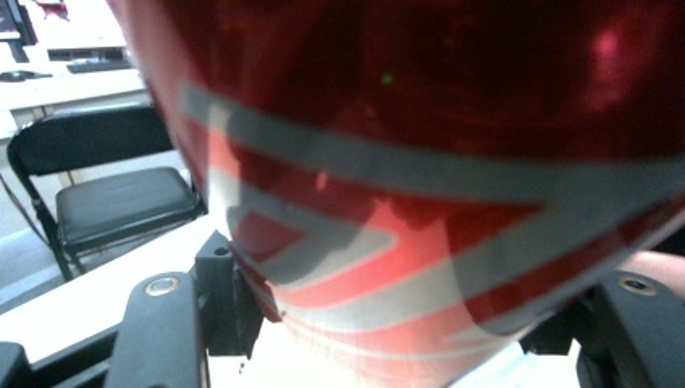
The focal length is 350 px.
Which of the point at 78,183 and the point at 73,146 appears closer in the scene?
the point at 73,146

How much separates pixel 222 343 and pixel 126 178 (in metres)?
1.436

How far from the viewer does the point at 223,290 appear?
0.255 feet

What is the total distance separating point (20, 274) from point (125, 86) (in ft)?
2.861

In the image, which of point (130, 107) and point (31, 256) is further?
point (31, 256)

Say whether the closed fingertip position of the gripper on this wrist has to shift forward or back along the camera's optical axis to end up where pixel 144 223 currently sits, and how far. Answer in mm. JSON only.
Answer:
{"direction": "forward", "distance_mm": 978}

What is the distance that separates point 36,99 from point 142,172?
416mm

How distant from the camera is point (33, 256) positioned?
1.504m

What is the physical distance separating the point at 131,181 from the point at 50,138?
0.438m

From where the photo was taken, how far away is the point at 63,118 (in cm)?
83.5

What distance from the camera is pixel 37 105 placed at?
1245mm

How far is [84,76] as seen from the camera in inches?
54.52

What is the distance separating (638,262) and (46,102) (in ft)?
5.566

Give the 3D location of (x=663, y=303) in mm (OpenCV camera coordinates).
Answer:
(58, 20, 63)

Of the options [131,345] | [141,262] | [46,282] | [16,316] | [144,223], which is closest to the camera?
[131,345]

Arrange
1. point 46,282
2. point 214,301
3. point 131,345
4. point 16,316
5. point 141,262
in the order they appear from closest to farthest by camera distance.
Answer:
point 131,345
point 214,301
point 16,316
point 141,262
point 46,282

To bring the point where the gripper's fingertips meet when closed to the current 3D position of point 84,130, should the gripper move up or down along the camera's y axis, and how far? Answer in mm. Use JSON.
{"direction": "up", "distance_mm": 170}

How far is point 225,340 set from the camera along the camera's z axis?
8.0cm

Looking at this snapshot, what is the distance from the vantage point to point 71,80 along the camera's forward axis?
4.381 ft

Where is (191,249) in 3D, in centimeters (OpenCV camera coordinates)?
(-24.4, 8.9, 56.4)

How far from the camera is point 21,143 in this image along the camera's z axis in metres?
0.821

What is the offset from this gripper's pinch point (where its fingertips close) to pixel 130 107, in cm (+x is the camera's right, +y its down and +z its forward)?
(-56.4, -23.4, 79.5)

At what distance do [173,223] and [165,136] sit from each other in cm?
29.3

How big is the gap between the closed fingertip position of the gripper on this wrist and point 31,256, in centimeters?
195.9

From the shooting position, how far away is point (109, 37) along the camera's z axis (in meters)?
1.569

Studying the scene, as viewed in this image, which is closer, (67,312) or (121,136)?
(67,312)

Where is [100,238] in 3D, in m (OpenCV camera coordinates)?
(-0.712, 0.130, 1.026)
